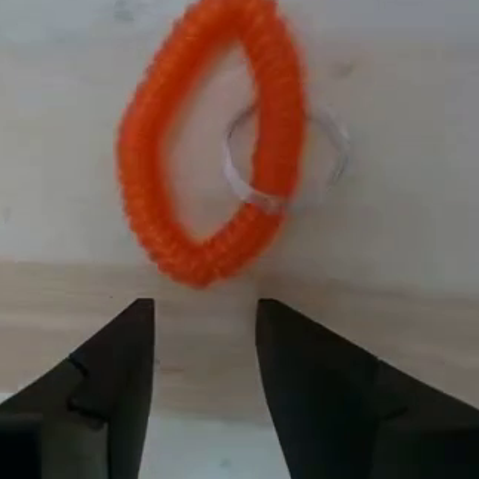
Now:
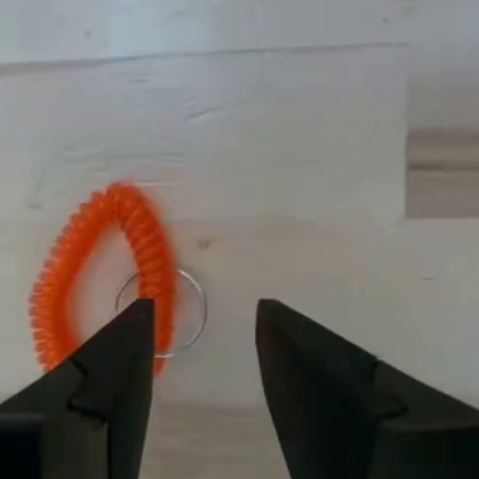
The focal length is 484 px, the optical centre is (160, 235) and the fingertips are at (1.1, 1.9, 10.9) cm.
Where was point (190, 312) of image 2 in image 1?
[322, 162]
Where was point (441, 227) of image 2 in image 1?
out of view
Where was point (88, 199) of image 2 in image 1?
[196, 1]
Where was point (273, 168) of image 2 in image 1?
out of view
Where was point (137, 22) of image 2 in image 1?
out of view
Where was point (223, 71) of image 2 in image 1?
out of view
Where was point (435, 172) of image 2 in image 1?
out of view
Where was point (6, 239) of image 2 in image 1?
[88, 62]
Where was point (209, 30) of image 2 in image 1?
out of view
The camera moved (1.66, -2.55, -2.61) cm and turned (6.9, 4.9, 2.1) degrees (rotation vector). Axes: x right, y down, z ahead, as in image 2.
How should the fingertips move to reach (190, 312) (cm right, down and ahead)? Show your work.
Match in image 1: (322, 162)
Lens distortion: small
Corrected for the turn = (322, 162) rotated by (-6.9, -4.9, -2.1) degrees = (274, 217)
Shift in y = 217 - 312 = -95 px
Pixels from centre = 217 - 235 = -18 px
Depth = (focal length · move down - pixels from centre · move ahead) / shift = (484 · (-2.55) - (-18) · (-2.61)) / (-95) = (-1234.2 - 46.98) / (-95) = -1281.18 / (-95) = 13.5 cm
Right of the camera = (x - centre x) · depth / focal length = (190 - 160) · 13.5 / 484 = 0.8 cm
Down from the camera = (y - centre y) · depth / focal length = (312 - 235) · 13.5 / 484 = 2.1 cm
From the fingertips = (right, down, depth) - fingertips = (0.8, 2.1, 13.5) - (1.1, 1.9, 10.9) = (-0.3, 0.2, 2.6) cm
Between the fingers? no
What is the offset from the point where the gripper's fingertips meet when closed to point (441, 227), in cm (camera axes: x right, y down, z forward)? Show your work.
Match in image 1: out of view, so can't triangulate
Depth by eye ≈ 12.2 cm
Right of the camera = (x - centre x) · depth / focal length = (441 - 160) · 12.2 / 484 = 7.1 cm
Down from the camera = (y - centre y) · depth / focal length = (227 - 235) · 12.2 / 484 = -0.2 cm
From the fingertips = (right, down, depth) - fingertips = (7.1, -0.2, 12.2) - (1.1, 1.9, 10.9) = (6.0, -2.1, 1.3) cm
Between the fingers? no
